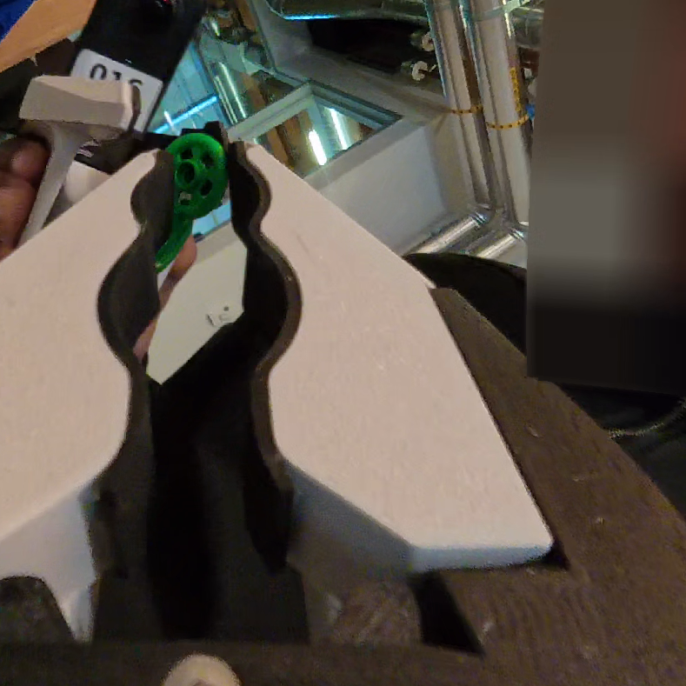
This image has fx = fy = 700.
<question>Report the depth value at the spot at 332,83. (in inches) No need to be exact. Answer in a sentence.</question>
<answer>The camera is separated from the spot at 332,83 by 162 inches.</answer>
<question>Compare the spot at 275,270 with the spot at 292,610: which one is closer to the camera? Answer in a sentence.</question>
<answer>Comparing how far the spot at 275,270 and the spot at 292,610 are from the camera, the nearer is the spot at 275,270.</answer>
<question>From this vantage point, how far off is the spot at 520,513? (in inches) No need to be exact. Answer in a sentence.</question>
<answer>From where the picture was taken, the spot at 520,513 is about 3 inches away.</answer>
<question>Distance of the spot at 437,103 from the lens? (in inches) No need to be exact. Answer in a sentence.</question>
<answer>The camera is separated from the spot at 437,103 by 140 inches.</answer>
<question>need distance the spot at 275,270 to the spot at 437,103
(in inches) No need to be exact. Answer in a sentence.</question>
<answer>A straight line from the spot at 275,270 to the spot at 437,103 would be 146 inches long.</answer>
